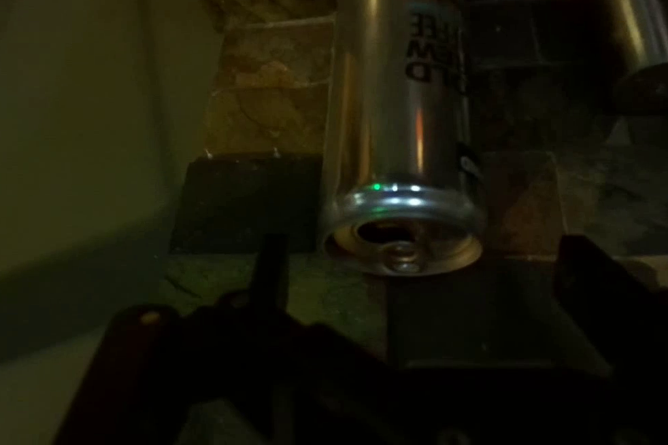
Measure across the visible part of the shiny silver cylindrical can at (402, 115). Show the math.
Actual size: about 4.9 cm
Edges: (328, 115), (467, 115)
Size in the image = 467 - 328 = 139 px
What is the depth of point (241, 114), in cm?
26.1
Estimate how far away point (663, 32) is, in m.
0.197
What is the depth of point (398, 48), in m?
0.175
